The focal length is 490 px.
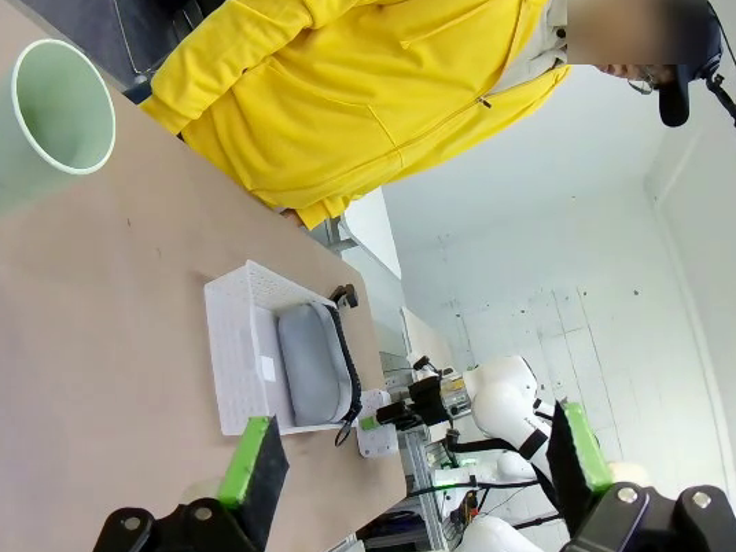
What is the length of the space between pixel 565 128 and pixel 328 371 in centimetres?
287.9

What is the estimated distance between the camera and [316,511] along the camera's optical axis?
0.695m

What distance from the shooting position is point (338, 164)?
79.1cm

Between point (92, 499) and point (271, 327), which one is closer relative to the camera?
point (92, 499)

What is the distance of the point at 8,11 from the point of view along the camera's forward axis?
363 millimetres

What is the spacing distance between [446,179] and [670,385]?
2243mm

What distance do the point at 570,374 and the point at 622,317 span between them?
59.3cm

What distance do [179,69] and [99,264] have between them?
32.4 centimetres

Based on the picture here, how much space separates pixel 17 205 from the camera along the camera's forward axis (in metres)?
0.254

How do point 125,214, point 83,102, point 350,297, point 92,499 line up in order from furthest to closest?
point 350,297, point 125,214, point 92,499, point 83,102

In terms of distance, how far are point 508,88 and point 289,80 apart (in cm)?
34.9

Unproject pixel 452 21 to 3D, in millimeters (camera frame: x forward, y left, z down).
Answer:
(624, -115, -357)

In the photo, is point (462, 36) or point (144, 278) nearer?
point (144, 278)

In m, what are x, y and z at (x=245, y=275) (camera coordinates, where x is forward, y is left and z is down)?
(0.593, 0.150, -0.001)

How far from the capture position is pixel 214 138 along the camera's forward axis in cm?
76.4

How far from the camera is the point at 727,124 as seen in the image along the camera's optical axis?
2.183 m

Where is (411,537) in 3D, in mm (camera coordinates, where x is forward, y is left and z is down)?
(2151, -199, 1257)

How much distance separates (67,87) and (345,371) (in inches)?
21.68

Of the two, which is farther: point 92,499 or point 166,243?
point 166,243

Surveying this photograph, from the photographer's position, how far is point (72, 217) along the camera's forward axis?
425mm

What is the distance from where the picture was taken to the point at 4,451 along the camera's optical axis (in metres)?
0.283

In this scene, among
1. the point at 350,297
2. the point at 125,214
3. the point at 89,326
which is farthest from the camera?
the point at 350,297

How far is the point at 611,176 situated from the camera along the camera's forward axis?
11.430 ft
